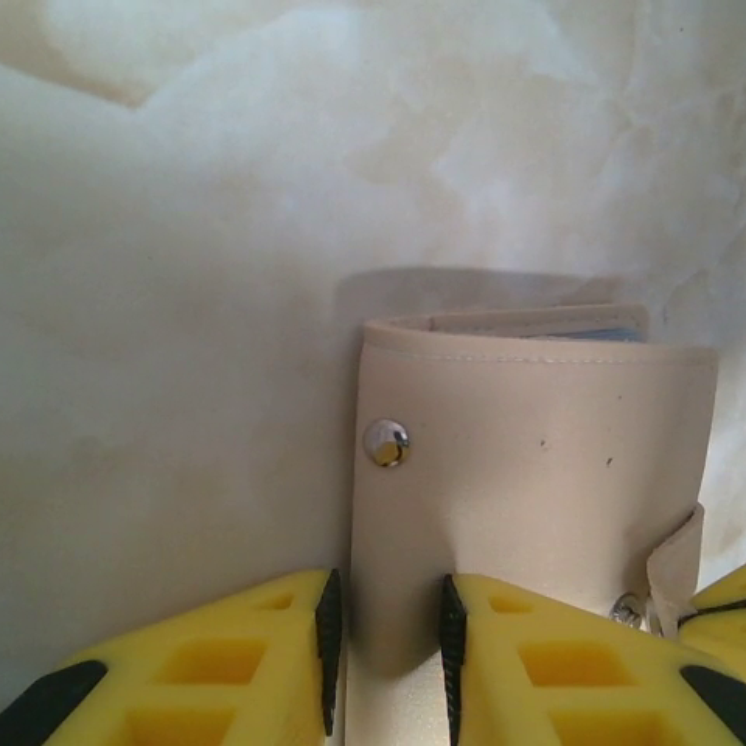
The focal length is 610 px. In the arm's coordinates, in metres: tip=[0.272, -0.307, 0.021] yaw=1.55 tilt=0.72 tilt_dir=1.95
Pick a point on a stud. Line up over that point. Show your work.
Stud: pixel (387, 443)
Going straight down, the gripper lands at: (392, 601)
Gap right in the image ≈ -0.004 m
Gap up in the image ≈ 0.026 m
Image right, in the arm's axes = (cos(yaw), sin(yaw)) = (cos(1.55), sin(1.55)) = (0.021, 1.000)
Image up, in the arm's axes = (-sin(yaw), cos(yaw)) = (-1.000, 0.021)
Move = gap right · image right + gap up · image up = -0.004 · (0.021, 1.000) + 0.026 · (-1.000, 0.021) = (-0.026, -0.003) m
Target = tip + move = (0.272, -0.307) + (-0.026, -0.003) = (0.246, -0.310) m
Distance to move = √((-0.026)² + (-0.003)²) = 0.026 m
Lined up before moving (within 0.02 m)? 0.026 ≥ 0.02, so no
